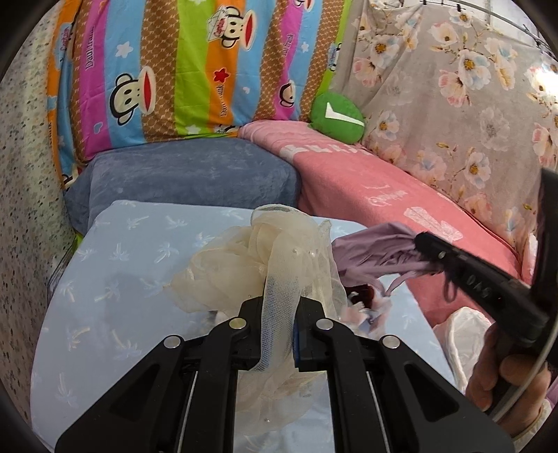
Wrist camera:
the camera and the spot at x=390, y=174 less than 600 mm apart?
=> No
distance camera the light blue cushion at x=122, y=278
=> 261 mm
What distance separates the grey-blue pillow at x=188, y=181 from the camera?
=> 542 mm
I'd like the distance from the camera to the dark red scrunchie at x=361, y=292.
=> 309 mm
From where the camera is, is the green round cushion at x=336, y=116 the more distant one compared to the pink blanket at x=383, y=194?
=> Yes
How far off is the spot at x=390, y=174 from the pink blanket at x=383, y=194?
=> 318 mm
